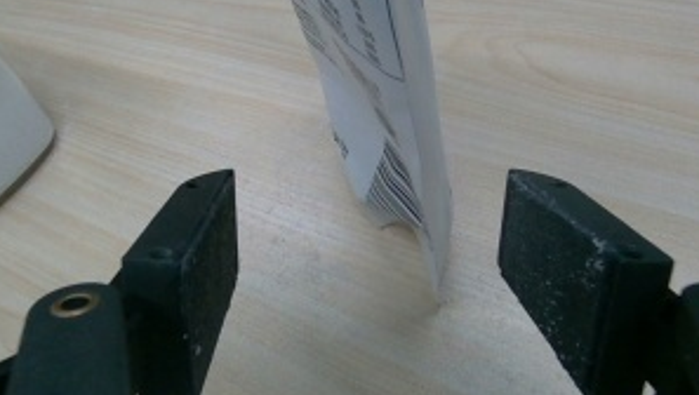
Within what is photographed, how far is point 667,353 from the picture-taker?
7.1 centimetres

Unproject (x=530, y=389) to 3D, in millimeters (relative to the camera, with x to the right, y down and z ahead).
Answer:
(48, 51, 142)

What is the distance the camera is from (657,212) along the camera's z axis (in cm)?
16.8

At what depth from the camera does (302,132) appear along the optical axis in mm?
206

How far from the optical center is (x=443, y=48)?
226mm

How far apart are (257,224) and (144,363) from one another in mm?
113

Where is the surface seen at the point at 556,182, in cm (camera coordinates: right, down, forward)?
(3.8, -0.3, 9.6)

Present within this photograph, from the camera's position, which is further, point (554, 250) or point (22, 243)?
point (22, 243)

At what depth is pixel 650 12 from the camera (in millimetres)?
224

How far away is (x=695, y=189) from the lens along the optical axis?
171mm

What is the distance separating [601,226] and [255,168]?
0.14m

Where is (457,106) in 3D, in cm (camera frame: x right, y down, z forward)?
(4.3, -3.6, 20.4)

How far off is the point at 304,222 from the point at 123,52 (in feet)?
0.49

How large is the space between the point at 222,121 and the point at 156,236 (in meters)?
0.15

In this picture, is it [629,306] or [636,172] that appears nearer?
[629,306]

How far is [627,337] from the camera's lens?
7.5 cm

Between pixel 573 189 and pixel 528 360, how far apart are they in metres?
0.07

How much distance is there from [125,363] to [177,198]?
3.6 centimetres

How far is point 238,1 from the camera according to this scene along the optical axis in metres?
0.27

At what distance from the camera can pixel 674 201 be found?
0.557 feet

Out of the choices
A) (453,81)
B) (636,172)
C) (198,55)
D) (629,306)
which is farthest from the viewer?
(198,55)

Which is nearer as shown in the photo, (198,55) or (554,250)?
(554,250)

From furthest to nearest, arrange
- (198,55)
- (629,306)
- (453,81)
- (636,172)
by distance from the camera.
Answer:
(198,55), (453,81), (636,172), (629,306)
